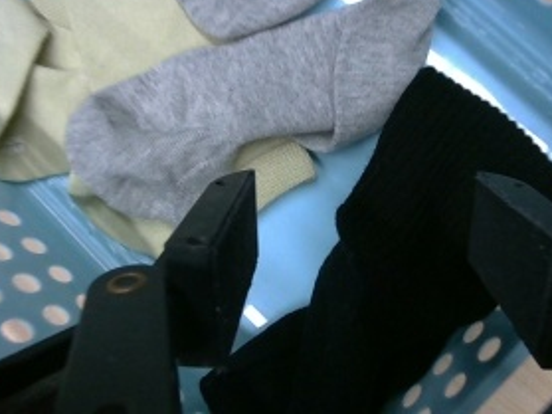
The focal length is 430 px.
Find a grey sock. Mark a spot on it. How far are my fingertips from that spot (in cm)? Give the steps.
Where the fingertips would meet: at (359, 201), depth ≈ 11.2 cm
Grey sock: at (307, 82), depth ≈ 16.3 cm
Ahead = object depth − fingertip depth = 16.3 − 11.2 = 5.1 cm
Right of the fingertips ≈ -1.6 cm
Down from the fingertips ≈ -4.2 cm
Distance = √(ahead² + right² + down²) = √(5.1² + (-1.6)² + (-4.2)²) = 6.8 cm
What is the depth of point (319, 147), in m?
0.17
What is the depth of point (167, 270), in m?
0.07
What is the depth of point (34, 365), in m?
0.06
